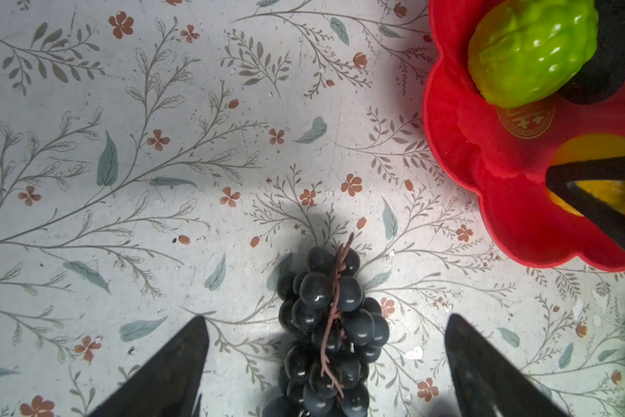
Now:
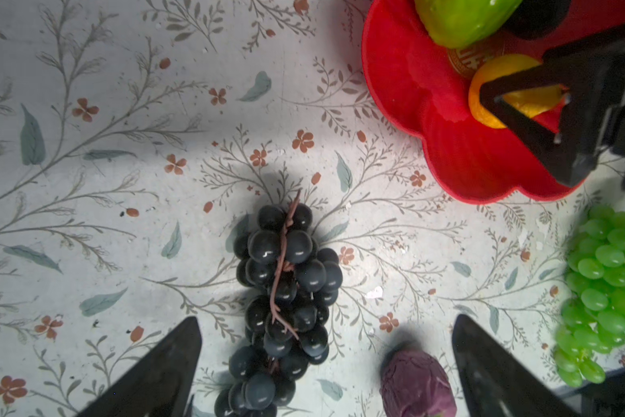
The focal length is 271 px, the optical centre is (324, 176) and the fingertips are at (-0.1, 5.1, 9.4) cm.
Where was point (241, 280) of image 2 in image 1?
[284, 322]
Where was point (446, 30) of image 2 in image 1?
[500, 91]
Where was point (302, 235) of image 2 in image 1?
[354, 282]
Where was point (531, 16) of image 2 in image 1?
[585, 82]
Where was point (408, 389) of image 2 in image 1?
out of view
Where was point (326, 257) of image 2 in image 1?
[372, 307]
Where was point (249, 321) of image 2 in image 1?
[290, 369]
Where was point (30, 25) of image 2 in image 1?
[126, 64]
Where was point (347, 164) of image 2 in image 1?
[393, 212]
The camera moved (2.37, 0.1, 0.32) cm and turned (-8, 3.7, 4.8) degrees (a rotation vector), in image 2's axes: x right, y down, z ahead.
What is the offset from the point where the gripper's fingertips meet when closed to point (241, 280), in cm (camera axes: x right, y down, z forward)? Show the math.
In image 1: (284, 322)
Lens distortion: small
With the camera's turn undone = (284, 322) rotated by (8, -3.7, -4.8) degrees = (279, 281)
Disparity in x = 279 - 241 = 38 px
Pixels from centre = 279 - 324 = -45 px
Depth = (focal length × move right - pixels from centre × move ahead) / disparity = (271 × 2.37 - (-45) × 0.32) / 38 = (642.27 - (-14.4)) / 38 = 656.67 / 38 = 17.3 cm
Right of the camera ≈ -5.3 cm
Down from the camera ≈ 6.2 cm
From the fingertips = (right, down, depth) - fingertips = (-5.3, 6.2, 17.3) - (-0.1, 5.1, 9.4) = (-5.2, 1.1, 7.9) cm
Between the fingers? no
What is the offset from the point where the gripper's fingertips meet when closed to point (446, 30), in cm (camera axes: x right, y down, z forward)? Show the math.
In image 1: (500, 91)
Lens distortion: small
With the camera's turn undone = (500, 91) rotated by (8, -3.7, -4.8) degrees = (476, 37)
Disparity in x = 476 - 446 = 30 px
Pixels from centre = 476 - 324 = 152 px
Depth = (focal length × move right - pixels from centre × move ahead) / disparity = (271 × 2.37 - 152 × 0.32) / 30 = (642.27 - 48.64) / 30 = 593.63 / 30 = 19.8 cm
Right of the camera ≈ 8.9 cm
Down from the camera ≈ -10.0 cm
From the fingertips = (right, down, depth) - fingertips = (8.9, -10.0, 19.8) - (-0.1, 5.1, 9.4) = (9.0, -15.1, 10.4) cm
Between the fingers? no
